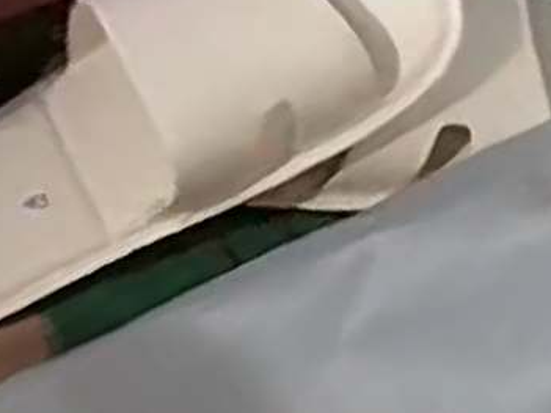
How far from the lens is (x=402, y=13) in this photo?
0.491 m

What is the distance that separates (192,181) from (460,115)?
0.123 meters

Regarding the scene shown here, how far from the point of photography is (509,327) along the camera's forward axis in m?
0.508

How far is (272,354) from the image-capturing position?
1.623 feet

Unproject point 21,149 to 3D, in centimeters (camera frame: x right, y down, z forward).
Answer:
(-11.0, -2.4, 51.6)

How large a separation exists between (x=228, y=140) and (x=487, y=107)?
0.395ft

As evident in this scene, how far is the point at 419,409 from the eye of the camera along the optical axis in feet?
1.631

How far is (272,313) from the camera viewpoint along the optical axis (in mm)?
498

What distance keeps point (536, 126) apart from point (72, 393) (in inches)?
8.95

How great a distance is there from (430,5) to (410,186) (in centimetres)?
7.8

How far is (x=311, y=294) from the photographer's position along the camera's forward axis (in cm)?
50.1

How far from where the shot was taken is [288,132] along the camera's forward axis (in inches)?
18.57

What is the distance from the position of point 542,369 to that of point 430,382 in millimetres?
48

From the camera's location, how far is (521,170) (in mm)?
522

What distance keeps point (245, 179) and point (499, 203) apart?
0.116 meters

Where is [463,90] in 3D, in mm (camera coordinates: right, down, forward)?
(80, -50, 511)

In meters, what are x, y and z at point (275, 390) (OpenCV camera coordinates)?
(0.000, 0.075, 0.493)

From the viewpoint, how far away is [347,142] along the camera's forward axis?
48.4cm
